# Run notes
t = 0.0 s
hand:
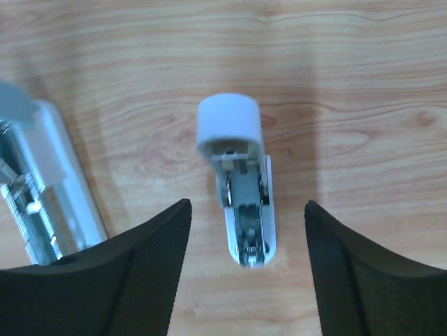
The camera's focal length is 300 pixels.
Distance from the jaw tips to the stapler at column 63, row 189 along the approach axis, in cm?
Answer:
1.0 cm.
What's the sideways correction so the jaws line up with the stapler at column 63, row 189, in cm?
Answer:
9.7 cm to the left.
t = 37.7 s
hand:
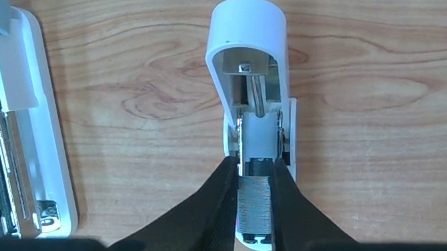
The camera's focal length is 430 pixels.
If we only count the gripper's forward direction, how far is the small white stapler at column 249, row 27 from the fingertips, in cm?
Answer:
0.9 cm.
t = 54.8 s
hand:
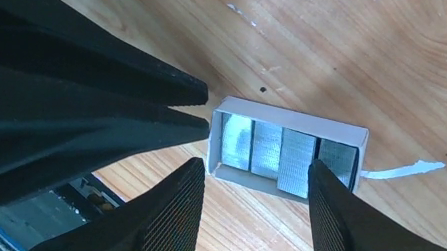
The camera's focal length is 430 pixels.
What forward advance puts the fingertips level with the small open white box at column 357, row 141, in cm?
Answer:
0.5 cm.
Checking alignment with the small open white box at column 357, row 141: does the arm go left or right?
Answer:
Right.
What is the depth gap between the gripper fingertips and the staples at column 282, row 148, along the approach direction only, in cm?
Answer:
0.9 cm.
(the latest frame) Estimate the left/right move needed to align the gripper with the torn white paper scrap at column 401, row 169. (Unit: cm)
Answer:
5.2 cm to the right.
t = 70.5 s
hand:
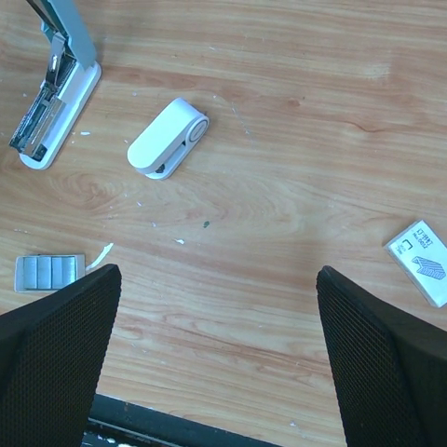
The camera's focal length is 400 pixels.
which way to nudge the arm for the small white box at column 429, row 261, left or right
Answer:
Right.
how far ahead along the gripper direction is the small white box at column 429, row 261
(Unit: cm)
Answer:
7.5 cm.
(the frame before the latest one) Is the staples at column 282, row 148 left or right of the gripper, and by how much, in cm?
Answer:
1.0 cm to the right.
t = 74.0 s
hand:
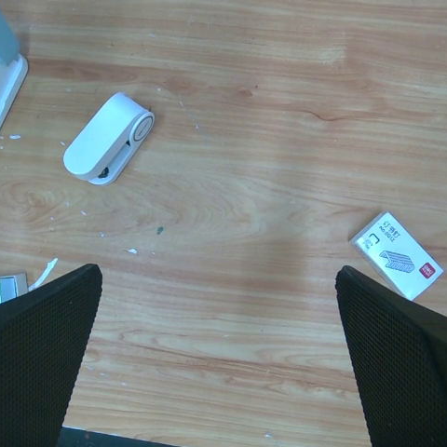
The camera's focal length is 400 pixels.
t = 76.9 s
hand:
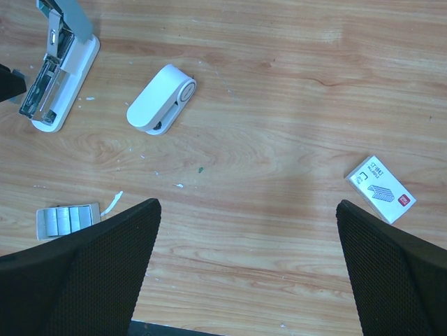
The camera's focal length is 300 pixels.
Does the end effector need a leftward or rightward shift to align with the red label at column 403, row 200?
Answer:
Right.
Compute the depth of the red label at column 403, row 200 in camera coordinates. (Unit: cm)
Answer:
25.8 cm.
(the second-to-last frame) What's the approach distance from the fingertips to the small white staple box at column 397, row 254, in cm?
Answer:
7.2 cm.
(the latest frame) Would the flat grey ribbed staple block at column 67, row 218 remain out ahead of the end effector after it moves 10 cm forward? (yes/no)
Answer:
No.
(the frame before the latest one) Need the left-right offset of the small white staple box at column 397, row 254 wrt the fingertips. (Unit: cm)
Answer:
11.4 cm to the right.
